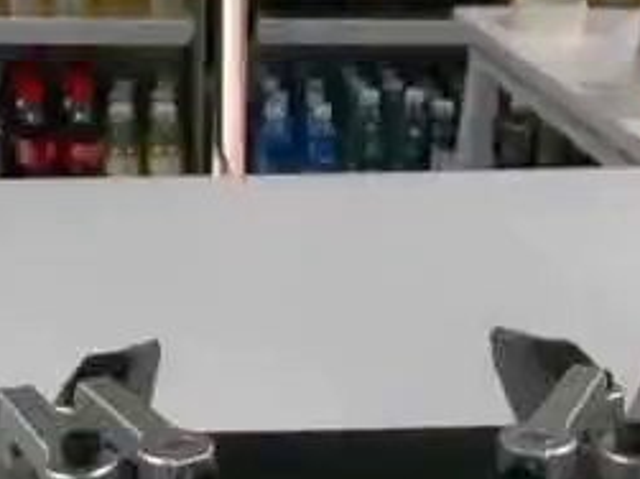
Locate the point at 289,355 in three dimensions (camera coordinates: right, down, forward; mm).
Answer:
(-16, 59, 442)

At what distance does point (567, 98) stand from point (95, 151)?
0.770 metres

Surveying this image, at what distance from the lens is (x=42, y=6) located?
1.256 metres

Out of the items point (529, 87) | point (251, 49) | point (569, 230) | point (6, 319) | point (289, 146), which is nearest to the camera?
point (6, 319)

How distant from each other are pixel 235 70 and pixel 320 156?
0.840 ft

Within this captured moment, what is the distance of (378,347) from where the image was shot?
1.497 feet

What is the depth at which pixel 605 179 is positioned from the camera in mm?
679

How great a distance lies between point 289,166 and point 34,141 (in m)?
0.416

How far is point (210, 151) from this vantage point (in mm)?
1330

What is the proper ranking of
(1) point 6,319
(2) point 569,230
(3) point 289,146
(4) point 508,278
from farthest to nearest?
(3) point 289,146
(2) point 569,230
(4) point 508,278
(1) point 6,319

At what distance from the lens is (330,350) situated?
450mm

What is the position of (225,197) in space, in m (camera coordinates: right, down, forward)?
(-0.068, -0.030, 0.600)

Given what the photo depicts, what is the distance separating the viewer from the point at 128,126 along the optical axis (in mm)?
1352

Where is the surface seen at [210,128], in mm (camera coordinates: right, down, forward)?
(-174, -175, 1322)

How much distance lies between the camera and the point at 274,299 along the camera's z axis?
48.9 centimetres

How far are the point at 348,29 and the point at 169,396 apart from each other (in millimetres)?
1023

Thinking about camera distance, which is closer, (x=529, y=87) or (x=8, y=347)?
(x=8, y=347)

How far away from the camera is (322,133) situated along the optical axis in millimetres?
1408

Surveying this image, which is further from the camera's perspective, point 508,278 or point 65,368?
point 508,278

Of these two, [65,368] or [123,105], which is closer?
[65,368]

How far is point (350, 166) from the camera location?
1465 mm

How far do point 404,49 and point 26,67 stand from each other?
2.284ft

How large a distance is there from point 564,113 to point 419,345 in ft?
1.964
